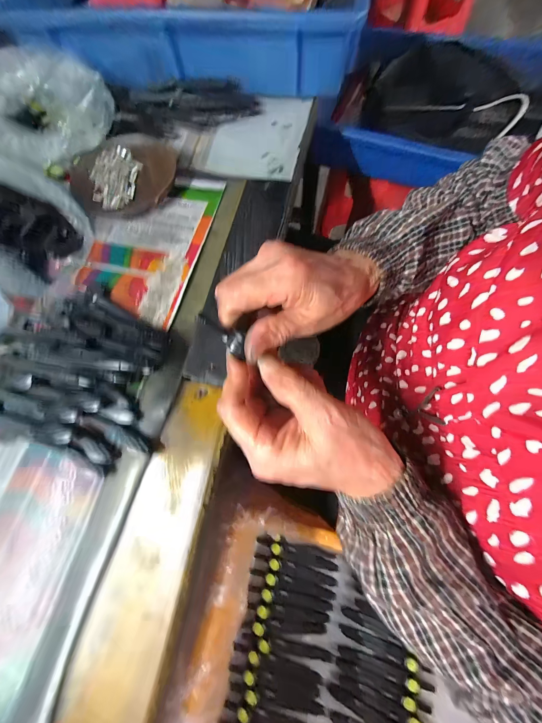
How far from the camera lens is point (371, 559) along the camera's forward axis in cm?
16.6

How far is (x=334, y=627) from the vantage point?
402 mm

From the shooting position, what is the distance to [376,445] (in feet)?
0.511

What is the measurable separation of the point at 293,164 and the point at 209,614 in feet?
1.632

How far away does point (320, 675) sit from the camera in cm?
38.3

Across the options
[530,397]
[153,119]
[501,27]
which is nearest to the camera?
[530,397]

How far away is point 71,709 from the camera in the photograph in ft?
0.531

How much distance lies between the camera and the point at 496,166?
24.0cm

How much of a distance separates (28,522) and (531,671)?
13.40 inches

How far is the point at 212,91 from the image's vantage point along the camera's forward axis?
0.340 m

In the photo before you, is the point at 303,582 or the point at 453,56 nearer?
the point at 303,582

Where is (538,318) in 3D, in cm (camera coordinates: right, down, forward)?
(15.5, -2.5, 15.8)

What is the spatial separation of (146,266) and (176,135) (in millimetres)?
203

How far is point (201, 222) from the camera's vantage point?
0.282m

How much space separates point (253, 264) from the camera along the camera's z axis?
0.177 meters

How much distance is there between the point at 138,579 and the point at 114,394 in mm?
129

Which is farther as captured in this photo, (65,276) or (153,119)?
(153,119)

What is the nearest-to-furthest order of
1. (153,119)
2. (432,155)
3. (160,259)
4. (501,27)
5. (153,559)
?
(153,559), (160,259), (153,119), (432,155), (501,27)

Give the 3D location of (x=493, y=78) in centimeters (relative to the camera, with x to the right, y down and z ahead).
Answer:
(39.2, -49.9, 47.9)

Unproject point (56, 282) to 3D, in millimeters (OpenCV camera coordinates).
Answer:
(-214, -79, 271)

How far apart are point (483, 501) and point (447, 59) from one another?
2.313 ft

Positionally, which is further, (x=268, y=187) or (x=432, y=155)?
(x=432, y=155)

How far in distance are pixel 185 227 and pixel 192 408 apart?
194 mm
